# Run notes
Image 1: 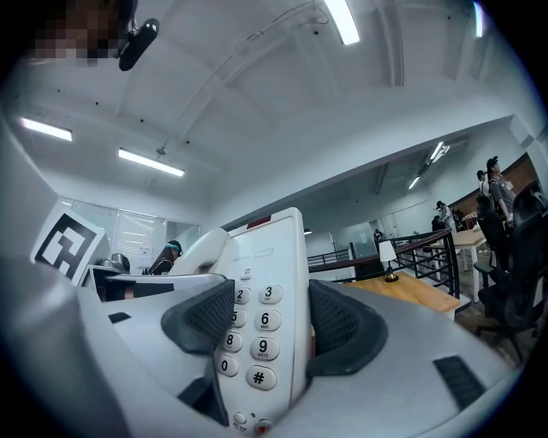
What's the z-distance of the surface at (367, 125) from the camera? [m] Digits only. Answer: 1.47
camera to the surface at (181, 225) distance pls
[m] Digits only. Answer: 2.98
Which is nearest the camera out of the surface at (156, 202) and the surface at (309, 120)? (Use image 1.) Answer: surface at (309, 120)
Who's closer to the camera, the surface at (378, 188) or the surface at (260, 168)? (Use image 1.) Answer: surface at (260, 168)
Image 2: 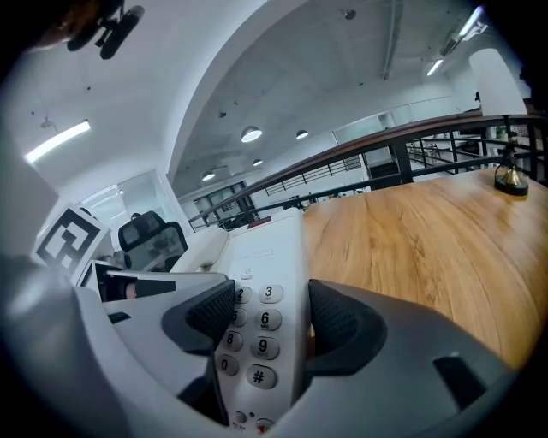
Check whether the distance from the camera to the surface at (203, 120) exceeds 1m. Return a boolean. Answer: true
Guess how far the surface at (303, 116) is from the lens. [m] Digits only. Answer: 4.71
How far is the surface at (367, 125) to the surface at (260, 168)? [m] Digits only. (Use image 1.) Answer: 2.08
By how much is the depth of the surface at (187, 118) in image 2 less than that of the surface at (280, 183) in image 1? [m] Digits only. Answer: 1.03
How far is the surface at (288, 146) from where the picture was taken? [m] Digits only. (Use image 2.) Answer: 6.12
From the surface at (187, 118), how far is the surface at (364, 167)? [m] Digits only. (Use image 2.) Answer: 4.90
